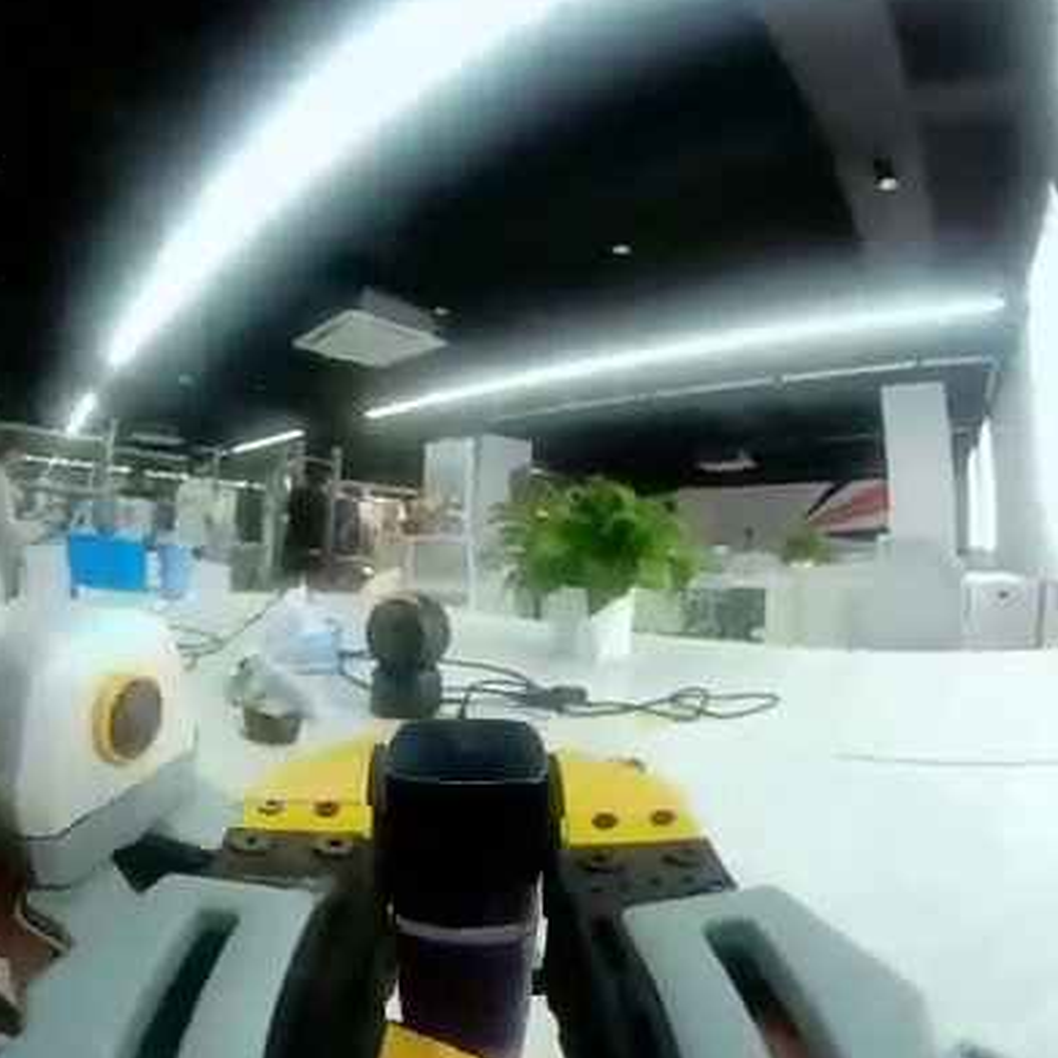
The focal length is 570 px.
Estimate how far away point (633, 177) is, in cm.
255.7
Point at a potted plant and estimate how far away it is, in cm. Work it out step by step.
Location: (598, 541)
Endpoints: (536, 599), (668, 503)
Apparent span = sqrt((668 - 536)**2 + (599 - 503)**2) = 163 px
Real span ~ 27.0 cm
Depth = focal length * real span / apparent span = 570 * 27.0 / 163 = 94.4 cm
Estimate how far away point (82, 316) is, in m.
3.69
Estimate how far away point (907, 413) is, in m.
4.45
